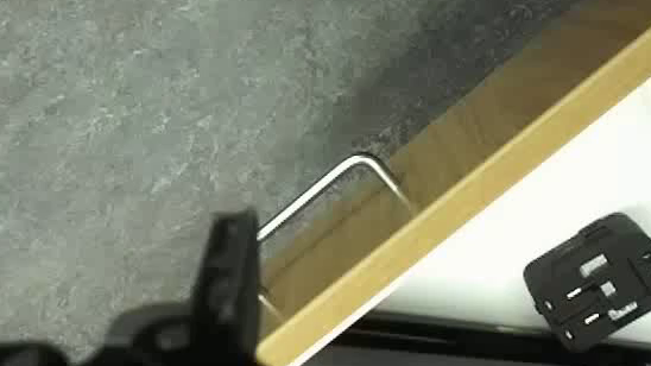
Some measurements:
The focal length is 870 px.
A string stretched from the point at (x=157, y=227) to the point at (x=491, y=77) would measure 0.894 meters.
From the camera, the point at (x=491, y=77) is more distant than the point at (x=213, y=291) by 0.393 meters.
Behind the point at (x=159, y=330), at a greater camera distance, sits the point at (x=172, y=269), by 1.231 meters.
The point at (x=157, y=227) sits 1.333 meters from the camera.
